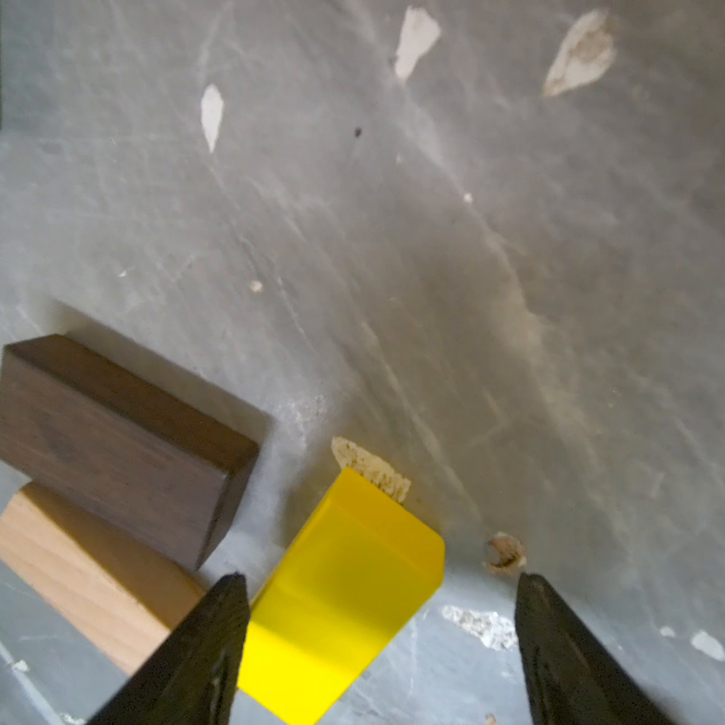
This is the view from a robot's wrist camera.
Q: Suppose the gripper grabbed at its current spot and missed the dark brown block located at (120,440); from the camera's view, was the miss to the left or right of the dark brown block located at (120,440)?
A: right
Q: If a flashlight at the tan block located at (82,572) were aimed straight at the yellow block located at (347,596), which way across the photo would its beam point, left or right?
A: right
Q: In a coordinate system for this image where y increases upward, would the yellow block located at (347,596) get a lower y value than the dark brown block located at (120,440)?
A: yes
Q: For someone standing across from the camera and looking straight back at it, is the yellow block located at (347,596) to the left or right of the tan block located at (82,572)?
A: left
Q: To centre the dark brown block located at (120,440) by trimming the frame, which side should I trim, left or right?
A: right
